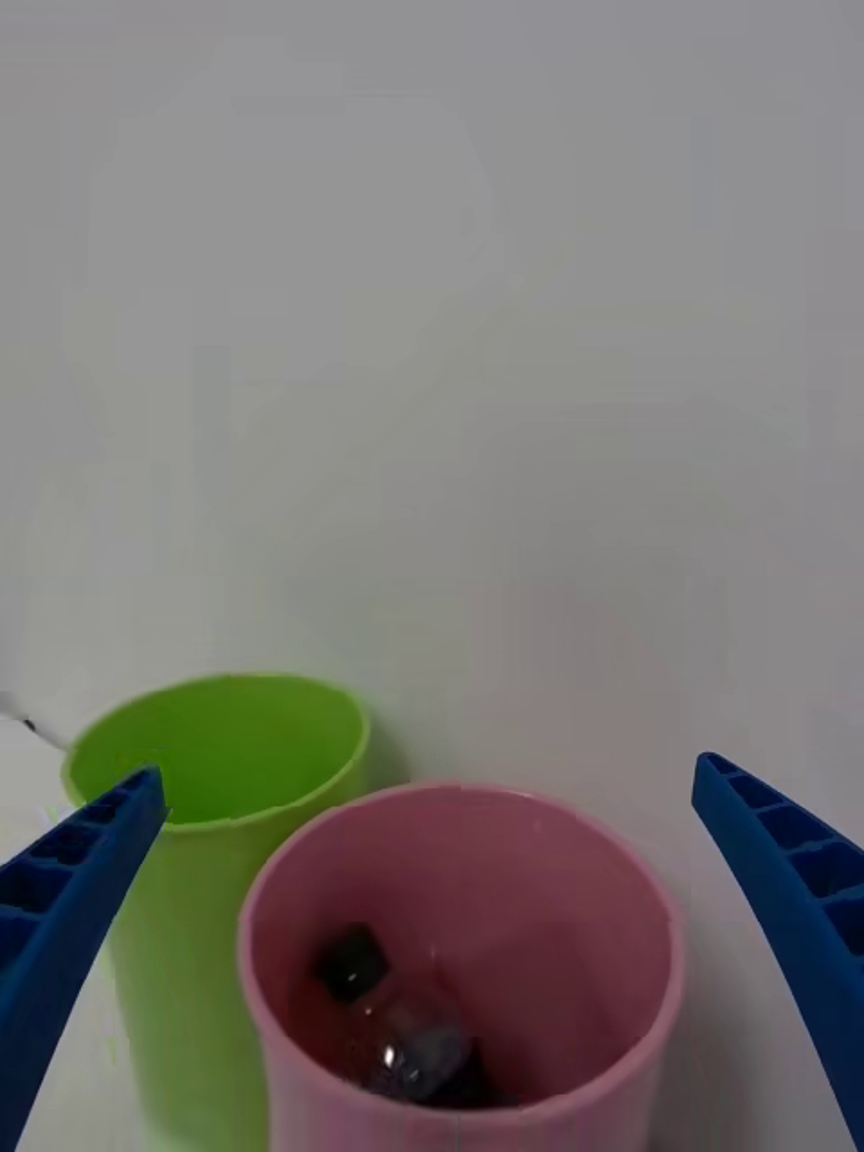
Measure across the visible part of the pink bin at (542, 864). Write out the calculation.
Actual span ≈ 15.0 cm
Edge pixels: (240, 968), (683, 968)
Apparent span = 683 - 240 = 443 px
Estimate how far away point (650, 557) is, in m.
0.316
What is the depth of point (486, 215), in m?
0.324
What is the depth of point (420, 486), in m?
0.387
